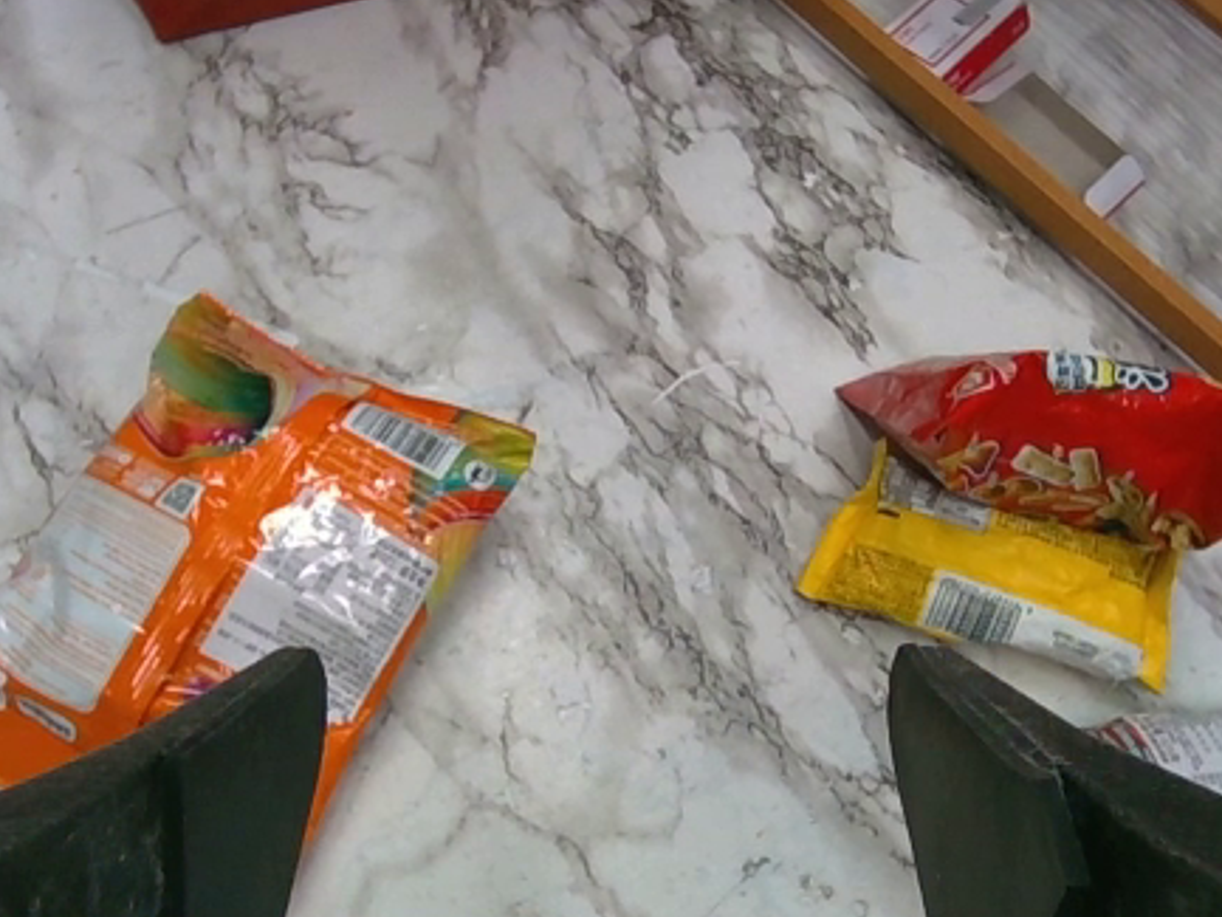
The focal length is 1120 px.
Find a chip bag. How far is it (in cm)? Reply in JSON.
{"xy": [277, 498], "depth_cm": 33.8}
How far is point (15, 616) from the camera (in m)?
0.333
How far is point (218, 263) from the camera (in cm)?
42.1
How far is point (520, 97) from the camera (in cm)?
47.4
